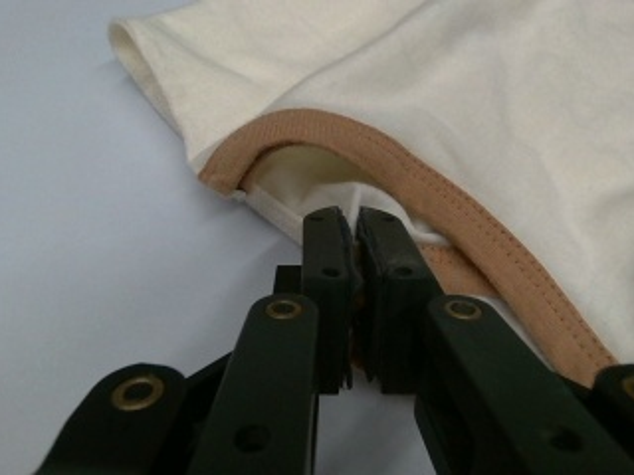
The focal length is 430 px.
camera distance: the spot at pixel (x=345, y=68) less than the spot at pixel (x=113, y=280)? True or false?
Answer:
false
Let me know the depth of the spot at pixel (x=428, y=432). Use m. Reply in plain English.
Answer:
Maybe 0.072 meters.
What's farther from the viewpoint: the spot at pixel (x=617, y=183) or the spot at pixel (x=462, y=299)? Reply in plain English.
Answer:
The spot at pixel (x=617, y=183), by depth.
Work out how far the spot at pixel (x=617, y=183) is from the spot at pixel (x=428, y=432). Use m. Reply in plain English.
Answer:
0.118 meters or so.
